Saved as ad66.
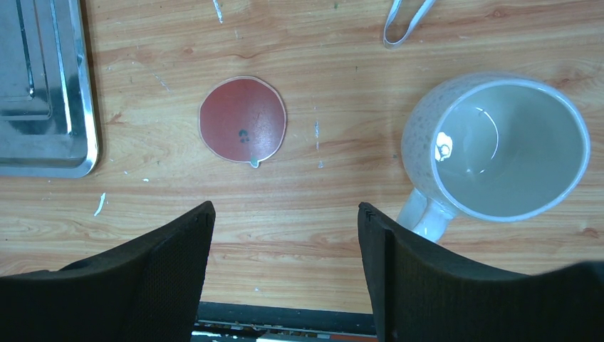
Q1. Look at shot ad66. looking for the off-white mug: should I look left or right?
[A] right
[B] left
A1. [A]

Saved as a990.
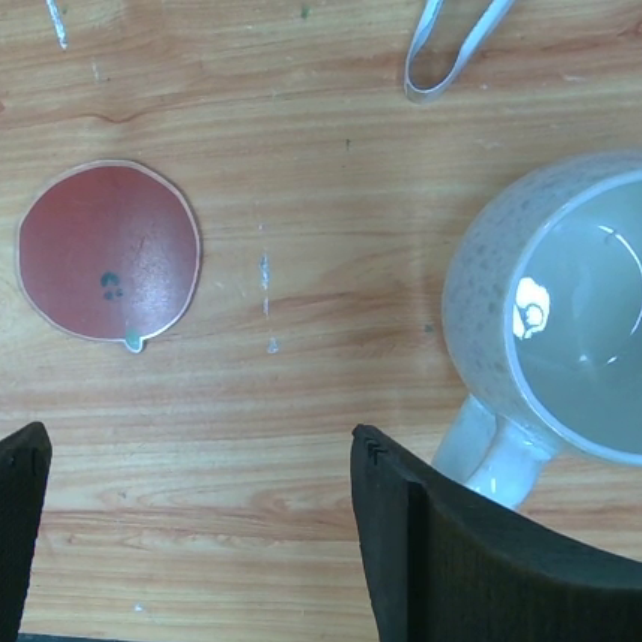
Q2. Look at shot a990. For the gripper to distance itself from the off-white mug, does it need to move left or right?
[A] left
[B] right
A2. [A]

